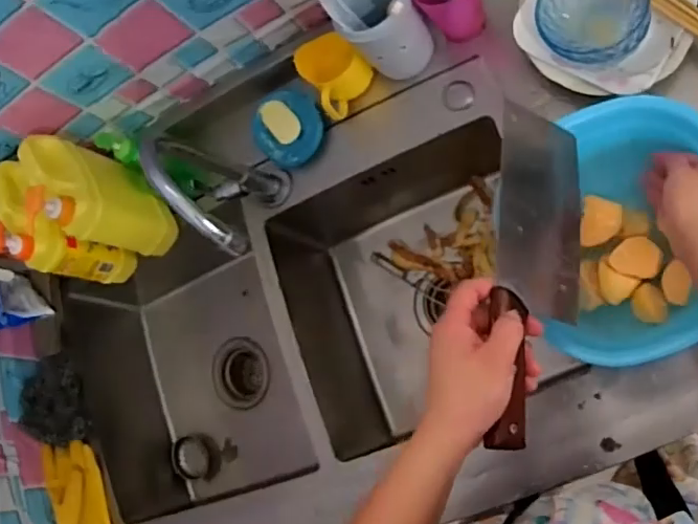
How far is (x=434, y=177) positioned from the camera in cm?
93.1

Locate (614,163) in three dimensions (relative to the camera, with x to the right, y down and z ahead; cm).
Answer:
(25.8, -9.7, 58.6)

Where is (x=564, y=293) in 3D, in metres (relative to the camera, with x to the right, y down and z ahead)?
(0.180, 0.027, 0.517)

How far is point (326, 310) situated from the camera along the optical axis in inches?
34.09

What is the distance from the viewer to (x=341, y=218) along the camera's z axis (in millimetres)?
964

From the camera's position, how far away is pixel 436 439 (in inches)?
16.46

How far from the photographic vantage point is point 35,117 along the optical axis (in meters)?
0.81

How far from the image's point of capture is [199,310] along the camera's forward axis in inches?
42.78

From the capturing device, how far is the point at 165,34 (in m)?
0.71

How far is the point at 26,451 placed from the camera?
85.1 centimetres

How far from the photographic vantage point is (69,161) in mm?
708
